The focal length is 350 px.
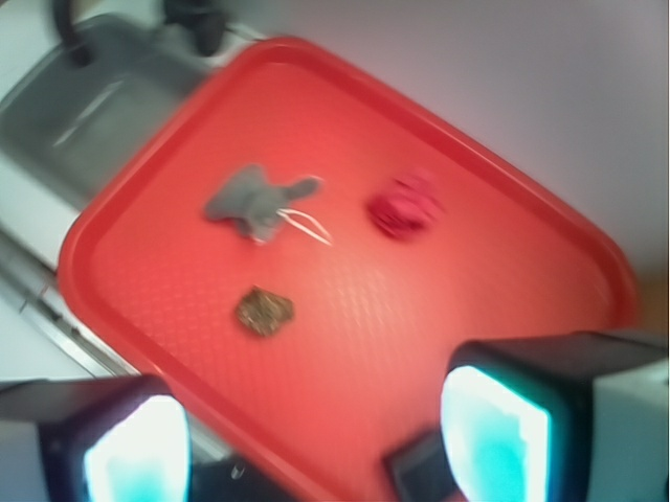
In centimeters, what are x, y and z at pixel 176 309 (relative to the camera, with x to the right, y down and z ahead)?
(-10.3, 3.9, 24.9)

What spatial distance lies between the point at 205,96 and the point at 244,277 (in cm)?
15.5

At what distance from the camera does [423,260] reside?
273mm

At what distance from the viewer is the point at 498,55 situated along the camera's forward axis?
0.238 m

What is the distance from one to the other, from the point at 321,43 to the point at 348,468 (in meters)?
0.344

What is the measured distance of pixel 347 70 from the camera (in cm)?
29.9

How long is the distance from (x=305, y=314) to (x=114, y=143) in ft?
0.702

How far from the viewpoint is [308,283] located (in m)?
0.261

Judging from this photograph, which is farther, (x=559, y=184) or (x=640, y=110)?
(x=559, y=184)

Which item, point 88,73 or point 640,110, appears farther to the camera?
point 88,73

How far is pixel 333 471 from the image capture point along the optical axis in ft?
0.748

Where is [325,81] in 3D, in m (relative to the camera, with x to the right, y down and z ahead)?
(0.006, -0.158, 0.307)

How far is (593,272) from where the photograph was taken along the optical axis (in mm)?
283

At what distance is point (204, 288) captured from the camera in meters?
0.254

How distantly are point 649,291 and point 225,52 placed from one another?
1.406ft

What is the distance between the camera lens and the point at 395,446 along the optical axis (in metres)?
0.236

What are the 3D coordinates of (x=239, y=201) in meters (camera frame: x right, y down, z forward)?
(-0.057, -0.039, 0.248)

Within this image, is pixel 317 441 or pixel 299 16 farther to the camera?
pixel 299 16

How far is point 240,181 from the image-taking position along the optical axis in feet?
0.819

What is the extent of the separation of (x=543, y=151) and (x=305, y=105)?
201mm

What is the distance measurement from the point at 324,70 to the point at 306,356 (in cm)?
24.5
